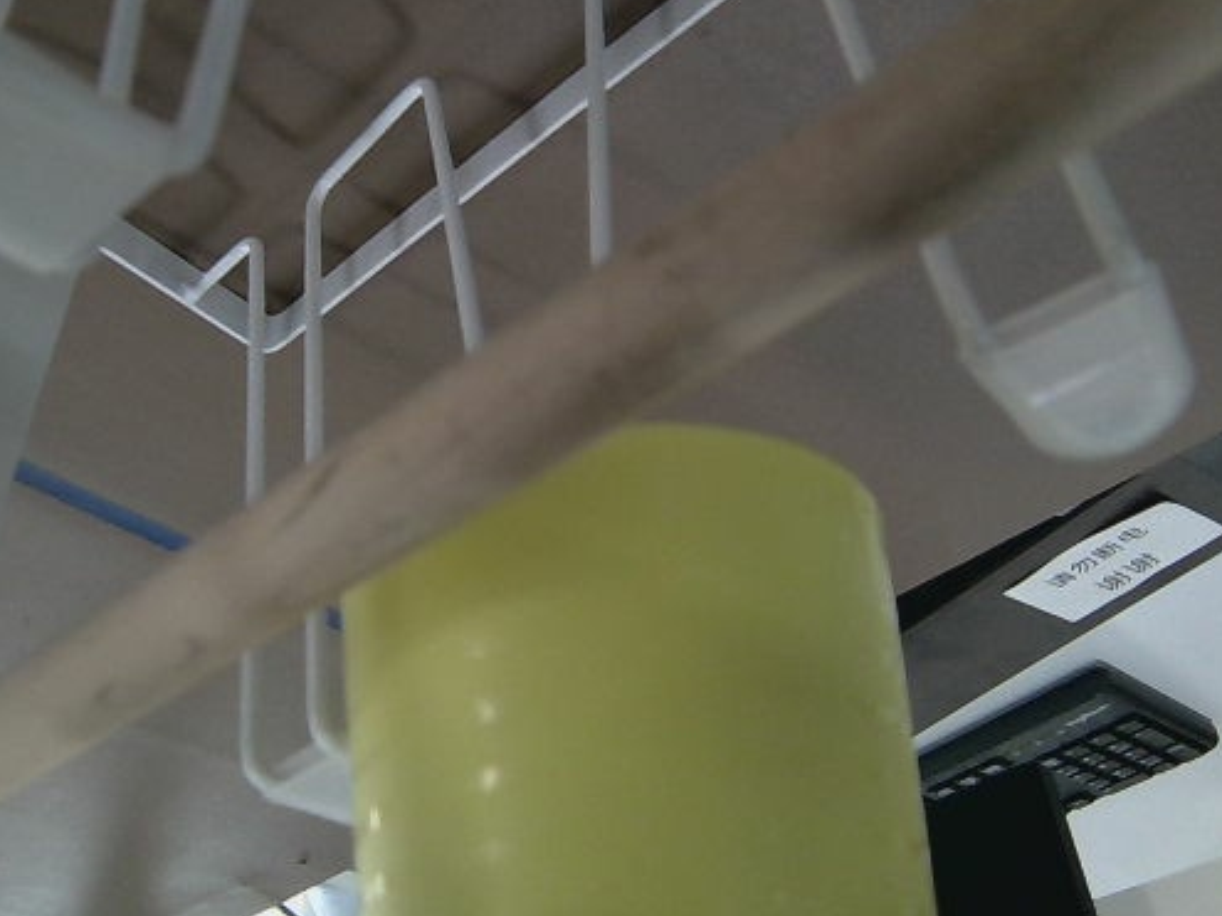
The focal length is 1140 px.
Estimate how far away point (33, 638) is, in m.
0.424
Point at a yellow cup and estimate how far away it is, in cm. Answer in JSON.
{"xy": [638, 798], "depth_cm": 10.5}
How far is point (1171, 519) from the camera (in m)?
0.469
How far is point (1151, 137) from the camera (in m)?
0.290
